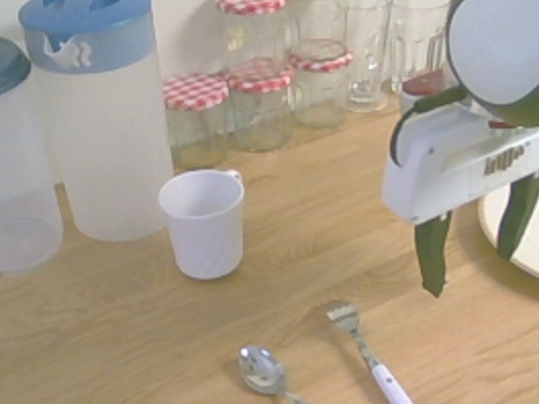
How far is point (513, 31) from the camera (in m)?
0.42
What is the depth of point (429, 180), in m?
0.59
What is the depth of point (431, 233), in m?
0.64
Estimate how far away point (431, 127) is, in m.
0.57
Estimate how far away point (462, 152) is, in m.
0.60
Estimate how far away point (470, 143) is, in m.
0.60
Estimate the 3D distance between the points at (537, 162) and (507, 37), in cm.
25.0
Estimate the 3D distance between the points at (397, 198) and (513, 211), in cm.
15.5
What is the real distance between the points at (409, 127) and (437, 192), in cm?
6.0
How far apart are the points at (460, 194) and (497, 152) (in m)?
0.04
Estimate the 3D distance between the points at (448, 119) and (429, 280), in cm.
15.8
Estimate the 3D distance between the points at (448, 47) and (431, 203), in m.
0.11
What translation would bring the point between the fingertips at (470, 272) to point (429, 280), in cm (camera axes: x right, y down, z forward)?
-4.0, 0.6, -3.1
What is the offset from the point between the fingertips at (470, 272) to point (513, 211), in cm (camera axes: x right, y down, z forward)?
3.5, -5.4, -1.4
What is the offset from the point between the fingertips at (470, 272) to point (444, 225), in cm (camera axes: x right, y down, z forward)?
-3.5, -4.0, -7.8
